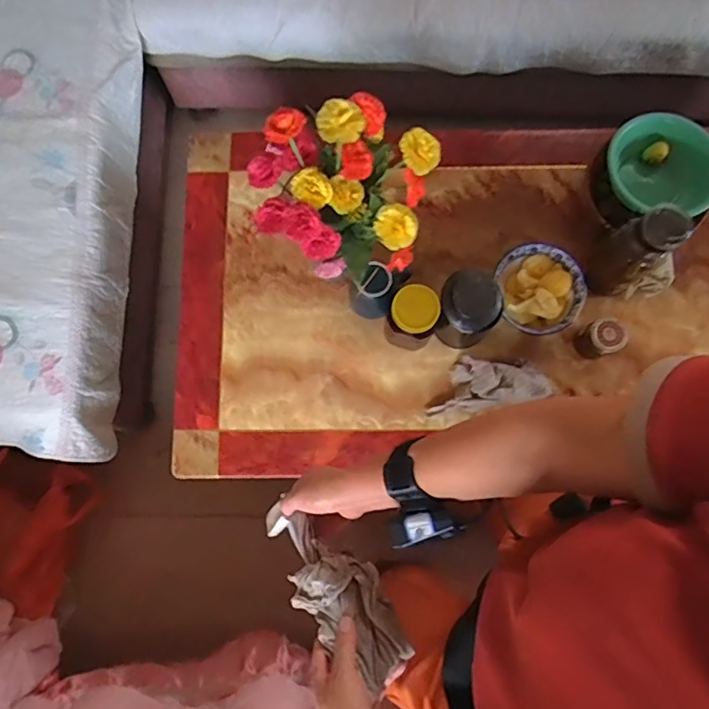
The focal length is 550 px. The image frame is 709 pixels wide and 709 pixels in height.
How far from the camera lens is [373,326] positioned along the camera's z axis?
1001 millimetres

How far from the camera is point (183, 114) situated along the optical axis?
157.5 cm

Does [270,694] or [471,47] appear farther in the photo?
[471,47]

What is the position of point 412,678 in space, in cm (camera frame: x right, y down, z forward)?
(7.2, 39.9, 67.4)

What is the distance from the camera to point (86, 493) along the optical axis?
52.06 inches

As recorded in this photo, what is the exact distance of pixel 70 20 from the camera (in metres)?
1.190

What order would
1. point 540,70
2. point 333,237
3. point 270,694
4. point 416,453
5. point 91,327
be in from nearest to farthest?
1. point 416,453
2. point 333,237
3. point 270,694
4. point 91,327
5. point 540,70

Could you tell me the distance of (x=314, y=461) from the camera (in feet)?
3.097

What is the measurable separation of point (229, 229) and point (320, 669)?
75.8cm

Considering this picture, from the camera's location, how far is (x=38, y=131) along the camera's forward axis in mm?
1125

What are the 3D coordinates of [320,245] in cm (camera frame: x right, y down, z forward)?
(-4.3, -13.7, 68.9)

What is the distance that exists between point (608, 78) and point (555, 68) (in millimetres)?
140

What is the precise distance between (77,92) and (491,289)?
0.975m

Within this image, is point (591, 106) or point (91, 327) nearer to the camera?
point (91, 327)

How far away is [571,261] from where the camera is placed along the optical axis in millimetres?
927

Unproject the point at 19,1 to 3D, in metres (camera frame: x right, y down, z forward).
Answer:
(-0.729, -0.766, 1.189)

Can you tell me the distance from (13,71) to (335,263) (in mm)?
934

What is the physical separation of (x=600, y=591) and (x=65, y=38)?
142.7 cm

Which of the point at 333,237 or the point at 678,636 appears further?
the point at 333,237

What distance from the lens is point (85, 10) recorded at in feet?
3.925

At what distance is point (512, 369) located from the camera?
3.061 ft

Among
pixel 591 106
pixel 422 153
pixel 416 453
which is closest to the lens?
pixel 416 453

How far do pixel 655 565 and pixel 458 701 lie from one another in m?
0.276
